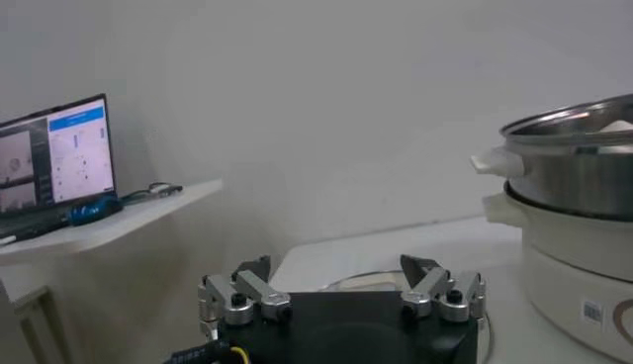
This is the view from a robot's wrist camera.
real distance the laptop at (53, 158) to the point at (231, 250):
19.2 inches
range to the laptop at (53, 158):
31.1 inches
the point at (361, 66) compared to the point at (231, 250), nearer:
the point at (361, 66)
d(the point at (527, 270), the point at (77, 136)):
37.0 inches
deeper object, the point at (290, 175) vs the point at (527, 270):
the point at (290, 175)
the point at (137, 48) depth estimate:
31.9 inches
